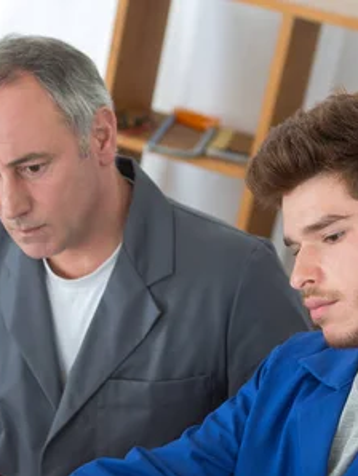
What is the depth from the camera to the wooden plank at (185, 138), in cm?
275.4
